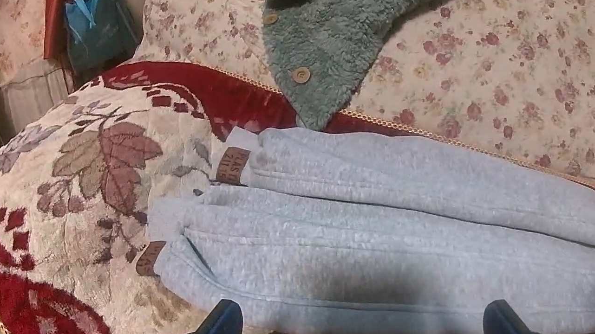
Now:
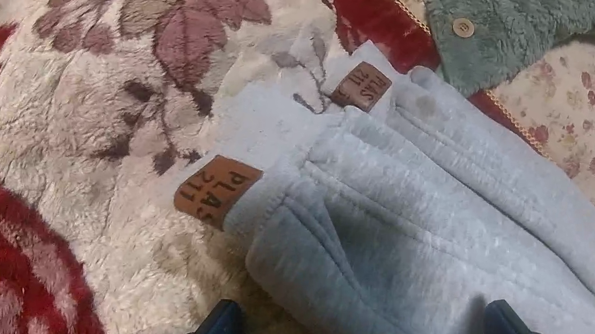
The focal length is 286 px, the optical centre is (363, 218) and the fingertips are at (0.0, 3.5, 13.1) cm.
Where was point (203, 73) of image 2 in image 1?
[134, 202]
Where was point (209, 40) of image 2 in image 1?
[130, 182]
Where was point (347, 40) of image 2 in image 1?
[222, 133]
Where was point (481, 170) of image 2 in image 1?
[307, 182]
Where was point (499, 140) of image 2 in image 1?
[330, 151]
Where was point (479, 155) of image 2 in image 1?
[303, 173]
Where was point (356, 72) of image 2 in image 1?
[224, 157]
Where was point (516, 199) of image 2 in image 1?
[343, 188]
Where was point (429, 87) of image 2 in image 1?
[264, 144]
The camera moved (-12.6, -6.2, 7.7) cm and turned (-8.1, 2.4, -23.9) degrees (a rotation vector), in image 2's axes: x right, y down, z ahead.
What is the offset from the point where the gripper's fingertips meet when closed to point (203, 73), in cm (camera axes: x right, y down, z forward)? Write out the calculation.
Match in image 1: (134, 202)
Lens distortion: too large to triangulate
Depth by eye ≈ 14.2 cm
Right of the camera ≈ -10.0 cm
Down from the camera ≈ -9.1 cm
From the fingertips = (right, down, depth) − fingertips = (-10.0, -9.1, 14.2) − (0.0, 3.5, 13.1) = (-10.0, -12.6, 1.1) cm
Between the fingers? no
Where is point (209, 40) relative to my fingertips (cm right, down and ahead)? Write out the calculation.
Match in image 1: (130, 182)
Lens distortion: too large to triangulate
Depth by eye ≈ 13.8 cm
Right of the camera ≈ -9.9 cm
Down from the camera ≈ -11.5 cm
From the fingertips = (right, down, depth) − fingertips = (-9.9, -11.5, 13.8) − (0.0, 3.5, 13.1) = (-9.9, -15.0, 0.7) cm
Between the fingers? no
